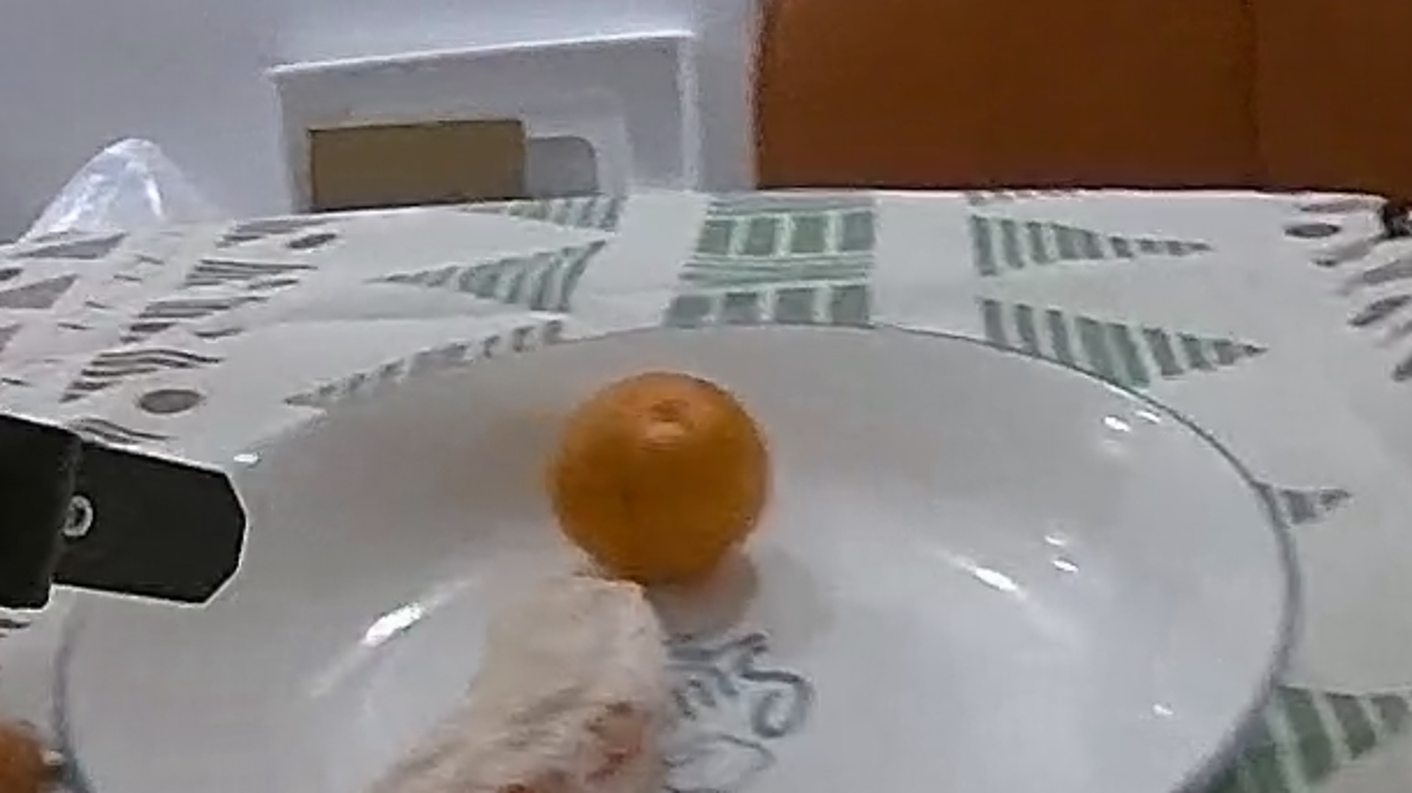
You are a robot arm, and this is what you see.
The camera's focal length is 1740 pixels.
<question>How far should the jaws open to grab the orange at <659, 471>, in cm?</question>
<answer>About 4.3cm.</answer>
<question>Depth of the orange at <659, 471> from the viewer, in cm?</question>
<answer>About 33.4cm.</answer>
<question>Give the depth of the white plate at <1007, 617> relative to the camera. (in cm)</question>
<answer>About 31.9cm.</answer>
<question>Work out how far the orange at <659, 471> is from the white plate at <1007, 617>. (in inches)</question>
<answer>About 2.8in.</answer>
